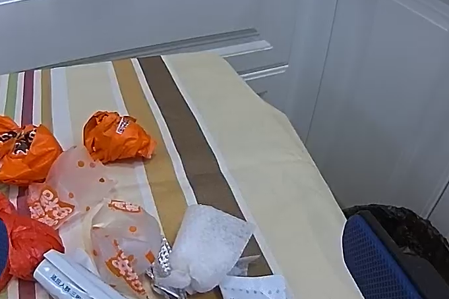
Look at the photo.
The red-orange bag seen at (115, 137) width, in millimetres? 38 mm
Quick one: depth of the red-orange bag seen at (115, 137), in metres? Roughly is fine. 0.33 m
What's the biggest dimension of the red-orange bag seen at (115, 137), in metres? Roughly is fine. 0.06 m
